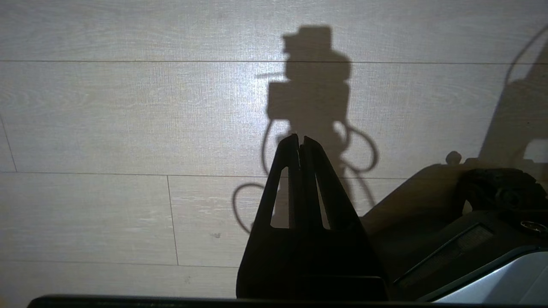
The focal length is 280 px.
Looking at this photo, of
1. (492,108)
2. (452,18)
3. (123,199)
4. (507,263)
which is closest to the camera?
(507,263)

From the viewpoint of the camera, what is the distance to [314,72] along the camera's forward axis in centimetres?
44.8

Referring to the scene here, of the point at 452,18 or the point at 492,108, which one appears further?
the point at 492,108

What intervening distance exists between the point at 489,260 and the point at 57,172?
26.45 inches

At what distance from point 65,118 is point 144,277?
0.35 m

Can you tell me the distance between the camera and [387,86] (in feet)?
1.48

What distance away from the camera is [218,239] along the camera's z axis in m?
0.55

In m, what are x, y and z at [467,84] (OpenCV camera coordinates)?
(0.313, -0.117, 0.446)

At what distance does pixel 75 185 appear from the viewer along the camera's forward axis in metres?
0.53

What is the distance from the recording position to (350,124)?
0.47 m

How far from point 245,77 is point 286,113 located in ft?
0.29

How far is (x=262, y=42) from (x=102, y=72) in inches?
10.65

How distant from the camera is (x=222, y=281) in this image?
582 mm

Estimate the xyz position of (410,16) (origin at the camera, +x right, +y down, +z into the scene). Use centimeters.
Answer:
(20.7, -21.3, 41.8)

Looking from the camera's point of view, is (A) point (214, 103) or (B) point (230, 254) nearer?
(A) point (214, 103)

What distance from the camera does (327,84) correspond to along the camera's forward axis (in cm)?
45.3

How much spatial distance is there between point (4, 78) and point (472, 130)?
0.80 m

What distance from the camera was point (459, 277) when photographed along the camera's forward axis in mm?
274

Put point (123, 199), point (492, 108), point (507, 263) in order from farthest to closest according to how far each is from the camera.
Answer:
point (123, 199)
point (492, 108)
point (507, 263)

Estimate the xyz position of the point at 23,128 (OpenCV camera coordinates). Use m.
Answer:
(-0.452, -0.049, 0.493)

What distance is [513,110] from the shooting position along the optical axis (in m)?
0.46

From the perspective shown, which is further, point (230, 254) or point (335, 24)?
point (230, 254)

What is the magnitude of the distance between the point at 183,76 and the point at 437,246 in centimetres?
43.7
